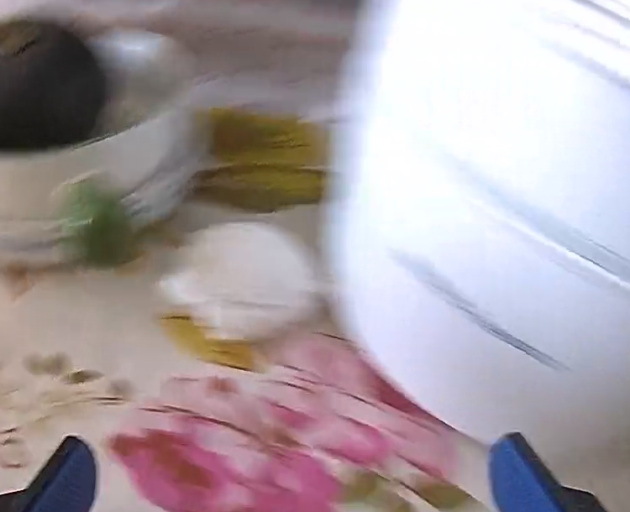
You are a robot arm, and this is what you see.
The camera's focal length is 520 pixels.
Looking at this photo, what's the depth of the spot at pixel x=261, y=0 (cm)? 35.0 centimetres
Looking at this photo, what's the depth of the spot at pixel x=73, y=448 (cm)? 9.4 centimetres
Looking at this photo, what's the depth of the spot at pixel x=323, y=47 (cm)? 37.8 centimetres
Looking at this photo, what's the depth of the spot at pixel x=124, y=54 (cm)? 28.0 centimetres
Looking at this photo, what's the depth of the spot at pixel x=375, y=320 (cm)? 21.3 centimetres
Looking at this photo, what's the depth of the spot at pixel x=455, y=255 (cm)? 16.7 centimetres
